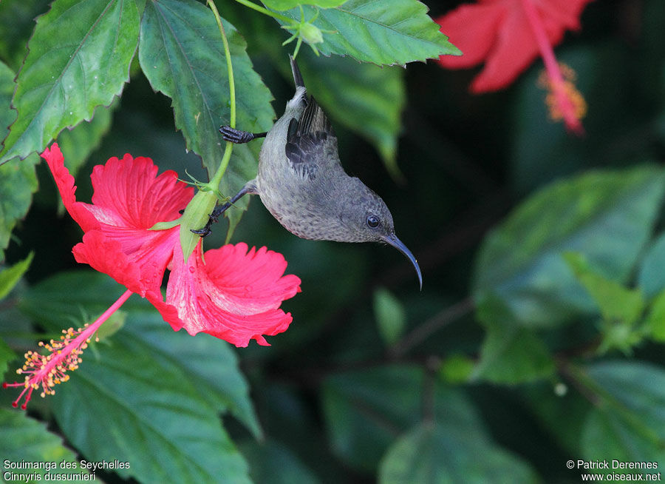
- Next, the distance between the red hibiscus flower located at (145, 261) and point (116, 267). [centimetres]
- 3.4 cm.
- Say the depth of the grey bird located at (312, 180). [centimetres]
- 38.4 cm.
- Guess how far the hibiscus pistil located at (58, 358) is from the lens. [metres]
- 0.394 m.
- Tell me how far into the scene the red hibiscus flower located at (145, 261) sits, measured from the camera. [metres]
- 0.383 m.
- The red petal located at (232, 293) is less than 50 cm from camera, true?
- Yes.
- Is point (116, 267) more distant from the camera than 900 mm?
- No.
